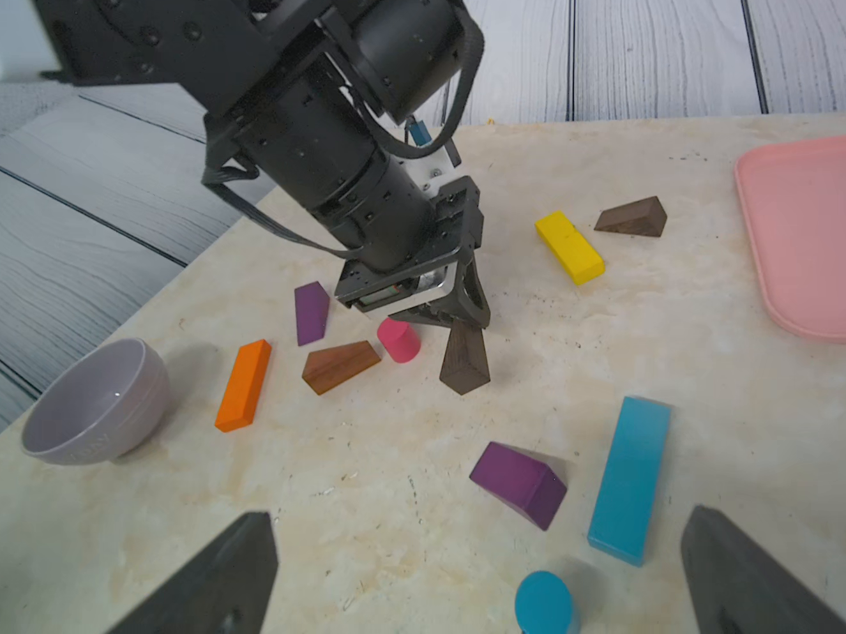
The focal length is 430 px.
To be in line with the pink cylinder at 400,340, the fingertips should slide 7.4 cm left.
The gripper's remaining advance to be level with the dark brown wedge at 463,362 is 18.5 cm.
The lateral move that lines the hand up with the dark brown wedge at 463,362 is 1.6 cm left.
